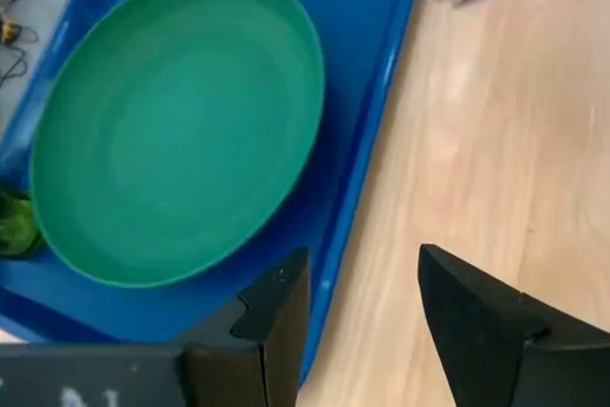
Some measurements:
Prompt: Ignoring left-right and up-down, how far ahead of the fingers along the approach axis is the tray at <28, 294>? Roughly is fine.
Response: Approx. 18 cm.

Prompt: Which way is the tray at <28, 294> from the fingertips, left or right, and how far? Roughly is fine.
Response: For the tray at <28, 294>: 27 cm left.

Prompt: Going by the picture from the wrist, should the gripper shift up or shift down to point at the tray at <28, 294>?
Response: It has to go down to point at the tray at <28, 294>.

